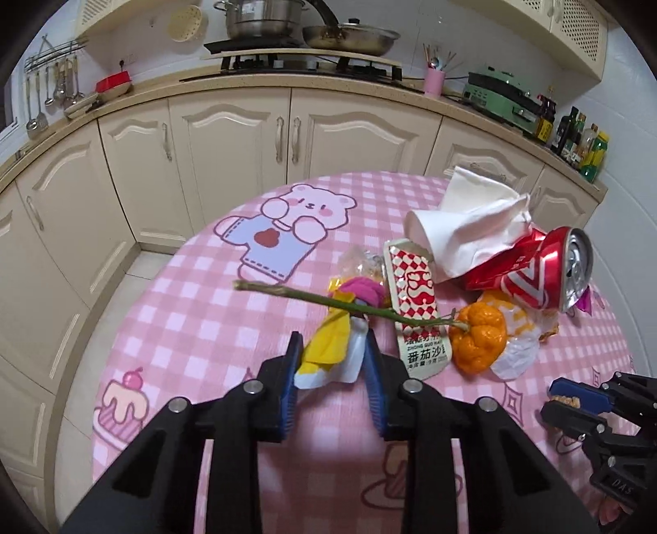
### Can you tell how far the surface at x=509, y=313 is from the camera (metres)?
Approximately 0.119 m.

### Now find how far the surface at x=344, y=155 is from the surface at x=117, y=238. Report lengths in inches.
About 41.6 in apart.

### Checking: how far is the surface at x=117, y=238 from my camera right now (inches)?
Its depth is about 33.5 in.

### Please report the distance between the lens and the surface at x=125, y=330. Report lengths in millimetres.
Somewhere near 119 mm.

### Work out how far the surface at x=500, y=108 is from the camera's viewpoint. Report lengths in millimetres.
Approximately 559 mm.

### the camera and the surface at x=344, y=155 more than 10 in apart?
Yes.

